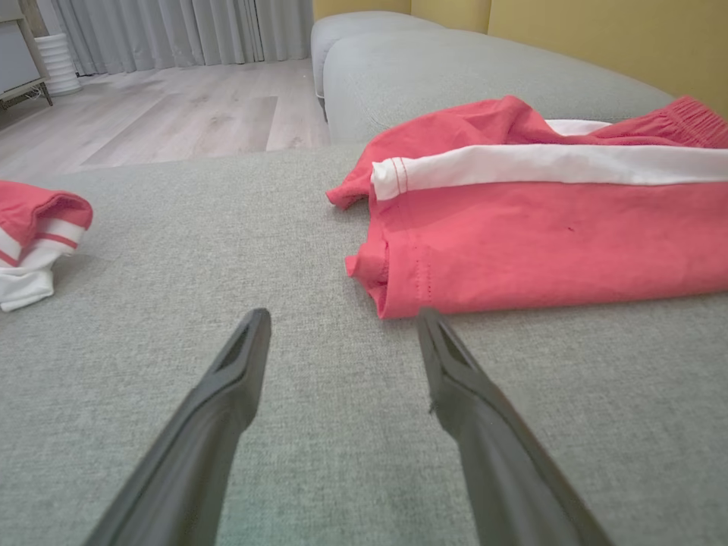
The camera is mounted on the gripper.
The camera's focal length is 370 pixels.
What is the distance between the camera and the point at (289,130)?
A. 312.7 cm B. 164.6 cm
B

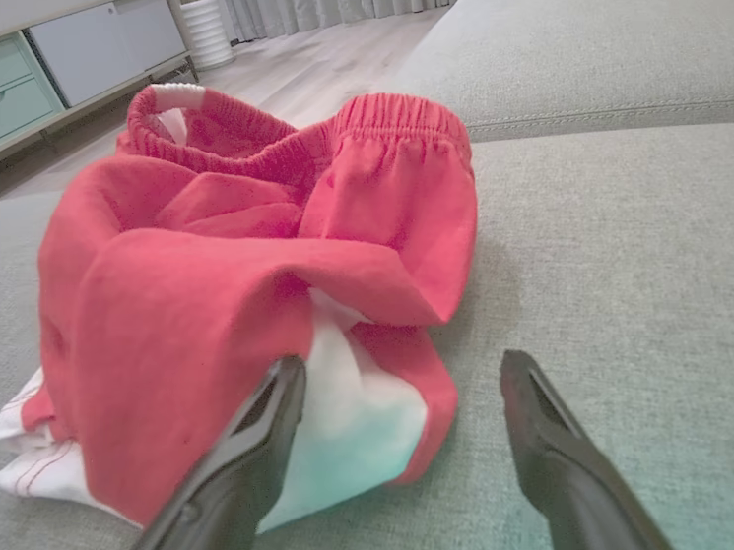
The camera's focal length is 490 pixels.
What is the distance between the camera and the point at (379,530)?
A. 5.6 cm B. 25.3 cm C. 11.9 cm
C

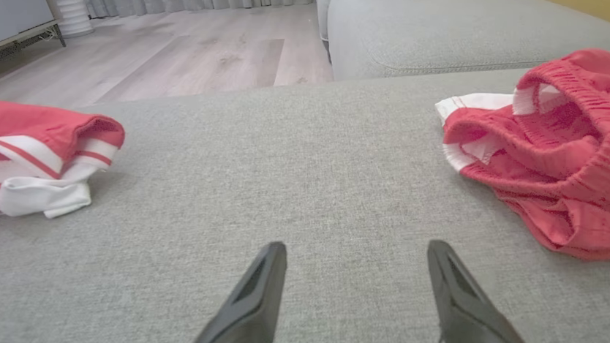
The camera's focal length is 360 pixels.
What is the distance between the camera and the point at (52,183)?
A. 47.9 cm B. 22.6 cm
B

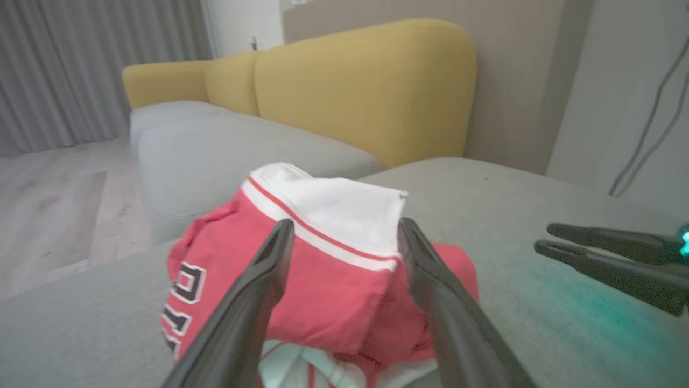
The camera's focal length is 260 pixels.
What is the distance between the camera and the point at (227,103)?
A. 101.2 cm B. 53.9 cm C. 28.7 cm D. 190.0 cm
D

